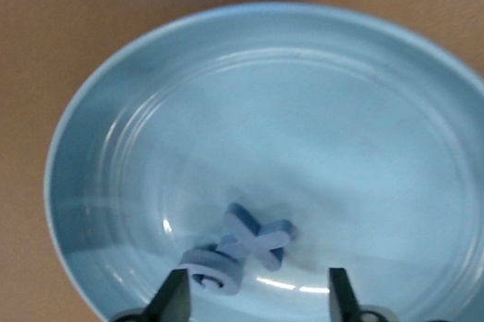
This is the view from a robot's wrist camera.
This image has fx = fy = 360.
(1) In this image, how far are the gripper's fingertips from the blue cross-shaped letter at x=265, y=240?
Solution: 2.1 centimetres
